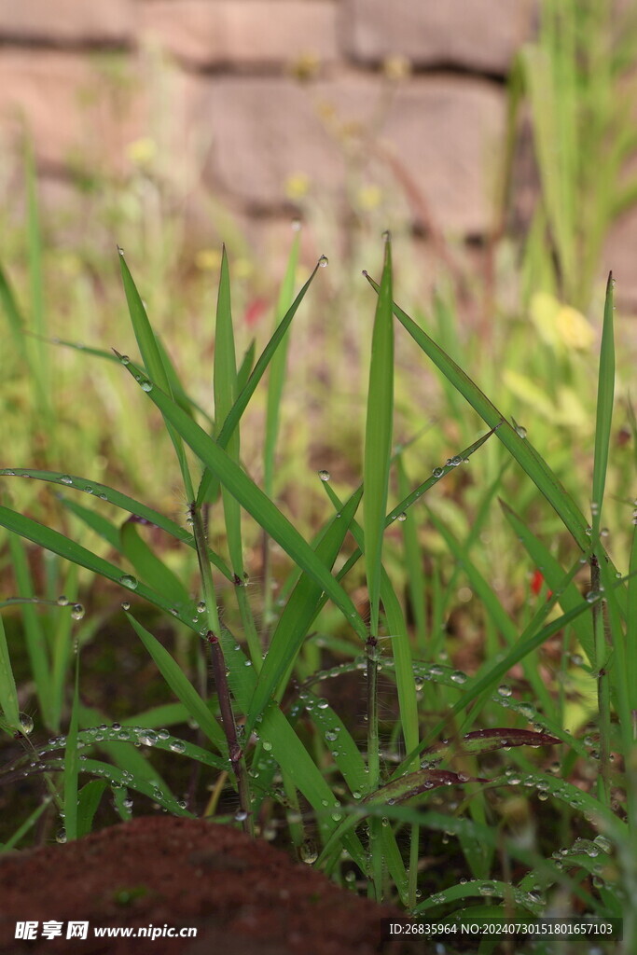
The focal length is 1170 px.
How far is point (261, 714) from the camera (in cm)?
29.7
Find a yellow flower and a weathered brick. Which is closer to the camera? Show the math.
Yellow flower: pixel (560, 324), depth ~ 46.7 cm
Weathered brick: pixel (408, 135), depth ~ 77.4 cm
Compare the depths: 46.7 < 77.4
Closer to the camera: yellow flower
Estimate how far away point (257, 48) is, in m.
0.79
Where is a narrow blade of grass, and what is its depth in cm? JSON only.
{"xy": [377, 437], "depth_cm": 28.1}
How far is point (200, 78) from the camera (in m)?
0.80
